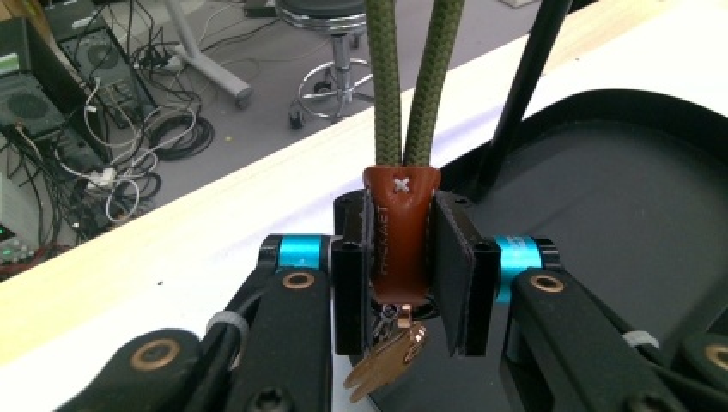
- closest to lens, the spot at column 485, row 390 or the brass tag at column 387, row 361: the brass tag at column 387, row 361
